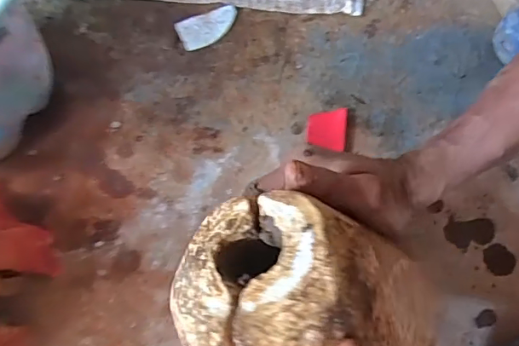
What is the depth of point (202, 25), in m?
0.635
